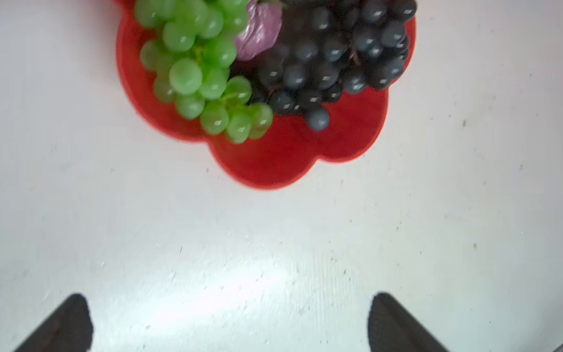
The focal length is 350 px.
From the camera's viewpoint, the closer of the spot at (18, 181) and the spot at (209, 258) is the spot at (18, 181).
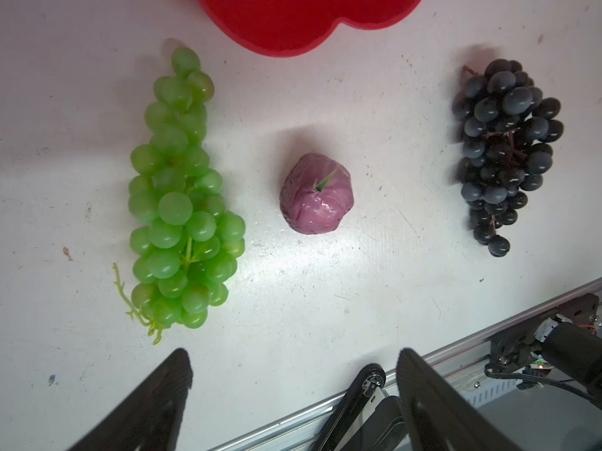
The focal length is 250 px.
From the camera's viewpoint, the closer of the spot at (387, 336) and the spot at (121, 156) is the spot at (121, 156).
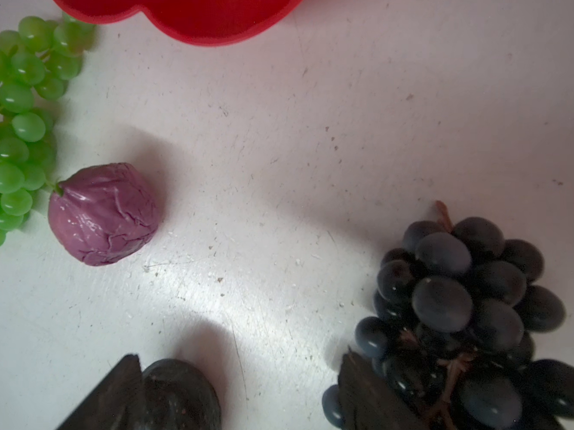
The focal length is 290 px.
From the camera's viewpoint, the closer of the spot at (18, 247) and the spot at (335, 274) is the spot at (335, 274).
